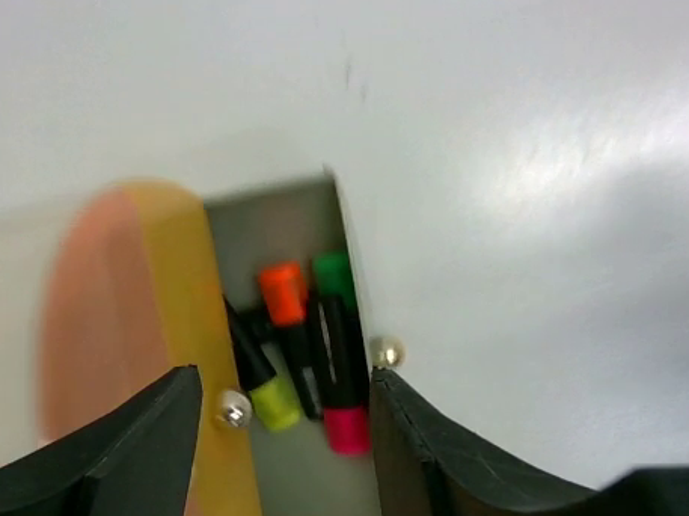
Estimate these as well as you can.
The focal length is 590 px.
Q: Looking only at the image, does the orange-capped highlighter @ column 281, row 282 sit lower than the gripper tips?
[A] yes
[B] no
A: [B]
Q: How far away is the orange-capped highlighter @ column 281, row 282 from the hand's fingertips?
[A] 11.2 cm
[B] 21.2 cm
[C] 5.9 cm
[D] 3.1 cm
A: [B]
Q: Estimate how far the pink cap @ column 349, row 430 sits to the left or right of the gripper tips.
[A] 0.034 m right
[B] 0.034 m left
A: [A]
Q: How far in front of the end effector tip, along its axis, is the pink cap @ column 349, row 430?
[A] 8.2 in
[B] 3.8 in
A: [B]
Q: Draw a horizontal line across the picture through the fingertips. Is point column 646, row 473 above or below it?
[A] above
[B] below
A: [B]
